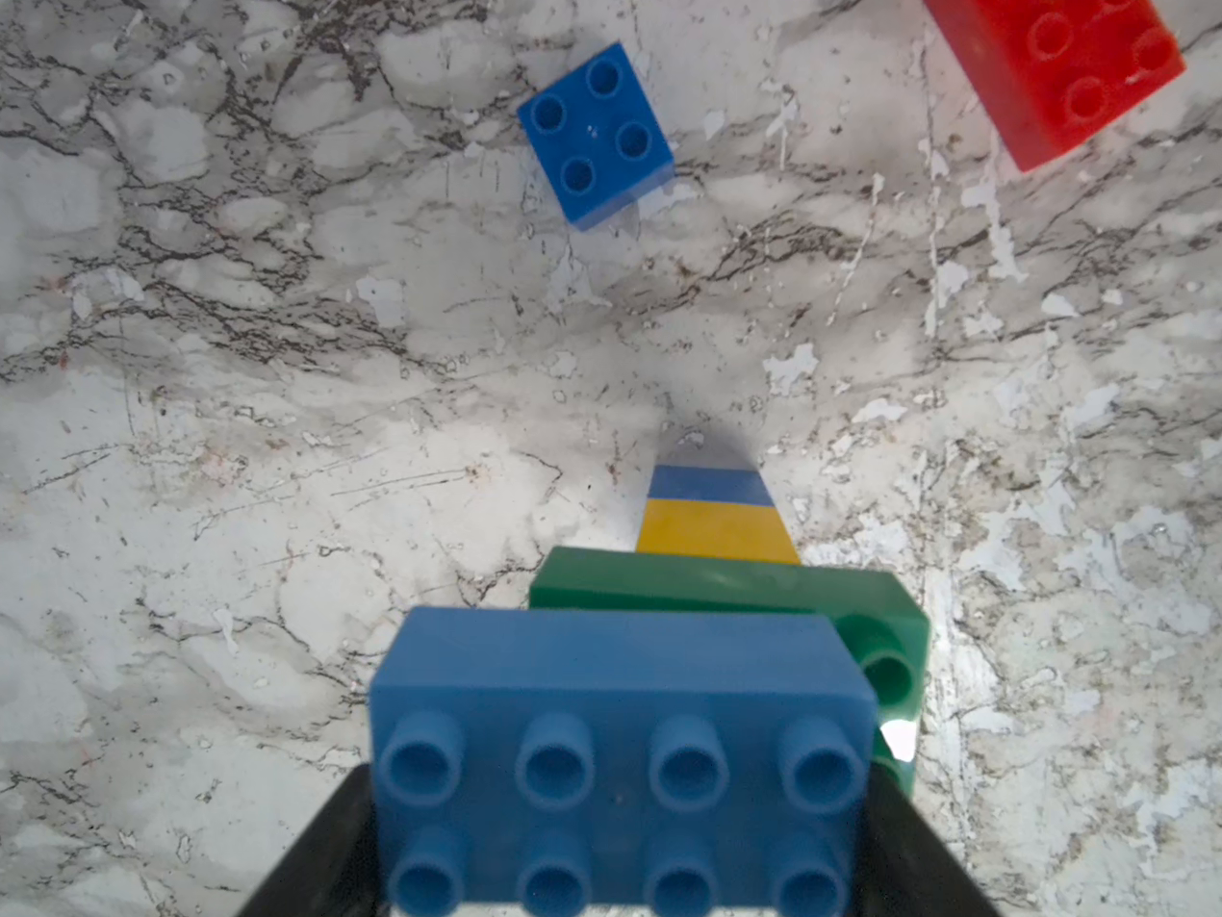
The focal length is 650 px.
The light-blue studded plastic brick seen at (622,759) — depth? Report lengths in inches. 3.2
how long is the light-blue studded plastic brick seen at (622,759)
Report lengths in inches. 2.3
